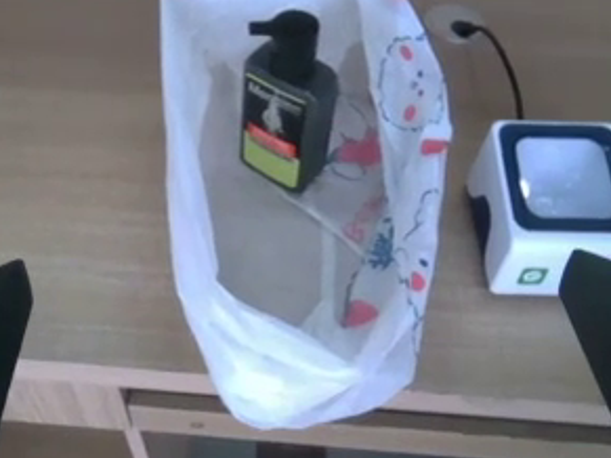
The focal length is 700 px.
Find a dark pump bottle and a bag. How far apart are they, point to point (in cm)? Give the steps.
Dark pump bottle: at (286, 78), depth ~ 44.5 cm
Bag: at (301, 267), depth ~ 47.9 cm
Gap across the image ~ 12.0 cm
Depth gap = 47.9 - 44.5 = 3.4 cm
Total distance = sqrt(gap across the image**2 + depth gap**2) = sqrt(12.0**2 + 3.4**2) = 12.5 cm
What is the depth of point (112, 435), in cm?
102.0
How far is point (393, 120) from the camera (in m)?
0.489
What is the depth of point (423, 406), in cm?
44.2
